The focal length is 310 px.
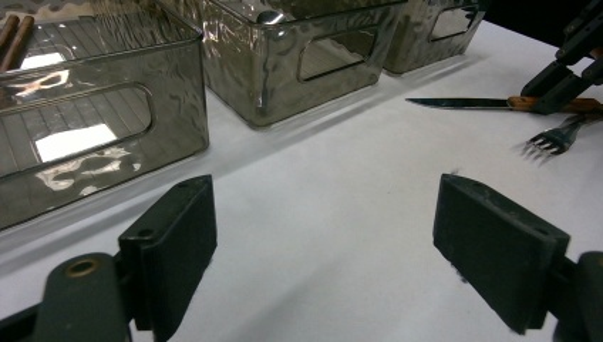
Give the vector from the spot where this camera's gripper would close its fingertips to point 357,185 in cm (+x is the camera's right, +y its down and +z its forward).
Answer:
(2.8, 0.2, 9.1)

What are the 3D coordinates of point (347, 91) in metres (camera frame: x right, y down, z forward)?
(0.041, -0.071, 0.276)

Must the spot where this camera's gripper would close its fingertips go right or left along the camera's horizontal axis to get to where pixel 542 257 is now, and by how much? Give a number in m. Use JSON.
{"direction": "right", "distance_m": 0.040}

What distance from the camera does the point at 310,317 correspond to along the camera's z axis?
14.1 cm

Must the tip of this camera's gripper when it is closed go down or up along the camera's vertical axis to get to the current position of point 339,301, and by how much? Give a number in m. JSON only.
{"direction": "down", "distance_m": 0.055}

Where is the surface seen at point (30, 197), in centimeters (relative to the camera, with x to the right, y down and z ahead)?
(-13.1, 1.3, 14.8)

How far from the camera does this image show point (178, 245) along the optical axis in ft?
0.239

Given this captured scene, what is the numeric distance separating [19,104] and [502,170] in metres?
0.290

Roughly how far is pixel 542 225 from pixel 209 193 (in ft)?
0.281

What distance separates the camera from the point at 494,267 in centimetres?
7.4

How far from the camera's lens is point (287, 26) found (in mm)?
185

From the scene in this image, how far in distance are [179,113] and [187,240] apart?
0.387 feet

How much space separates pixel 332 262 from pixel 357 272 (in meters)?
0.014

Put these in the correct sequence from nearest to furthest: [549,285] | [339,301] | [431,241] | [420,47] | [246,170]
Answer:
[549,285] → [339,301] → [431,241] → [246,170] → [420,47]

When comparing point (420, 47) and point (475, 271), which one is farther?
point (420, 47)

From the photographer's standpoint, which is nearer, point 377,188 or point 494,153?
point 377,188

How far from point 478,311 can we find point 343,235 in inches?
2.98

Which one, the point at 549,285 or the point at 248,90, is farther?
the point at 248,90

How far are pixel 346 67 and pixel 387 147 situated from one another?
7.5 cm

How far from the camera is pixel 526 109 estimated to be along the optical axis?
300 millimetres

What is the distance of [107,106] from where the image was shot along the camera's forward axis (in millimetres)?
212

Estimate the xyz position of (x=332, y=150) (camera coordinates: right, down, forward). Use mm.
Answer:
(22, -15, 227)

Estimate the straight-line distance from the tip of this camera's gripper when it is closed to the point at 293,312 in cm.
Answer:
6.5

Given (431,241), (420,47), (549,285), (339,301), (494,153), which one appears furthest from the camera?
(420,47)

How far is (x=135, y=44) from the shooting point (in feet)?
0.837

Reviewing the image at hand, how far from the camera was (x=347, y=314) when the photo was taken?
0.144 metres

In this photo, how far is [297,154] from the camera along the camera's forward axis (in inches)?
8.65
